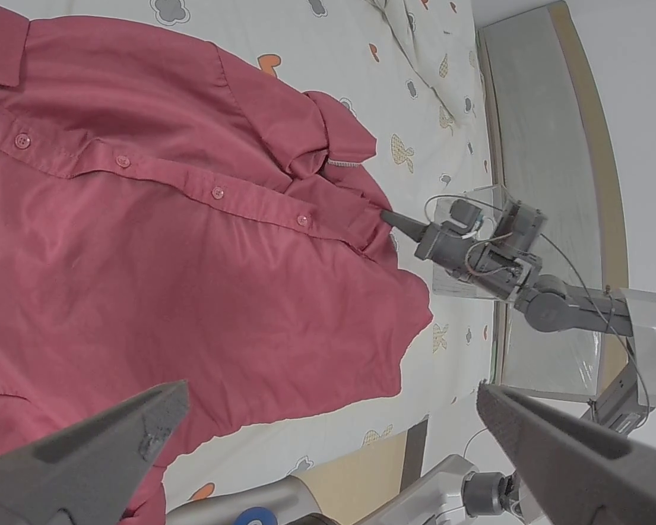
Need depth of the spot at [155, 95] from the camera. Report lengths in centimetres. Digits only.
22.2
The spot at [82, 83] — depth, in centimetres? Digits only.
17.5
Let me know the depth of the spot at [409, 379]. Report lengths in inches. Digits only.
22.0
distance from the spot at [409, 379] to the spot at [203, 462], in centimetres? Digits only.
39.6
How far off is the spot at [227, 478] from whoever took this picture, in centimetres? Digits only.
30.4
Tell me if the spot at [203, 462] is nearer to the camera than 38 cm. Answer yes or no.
Yes.
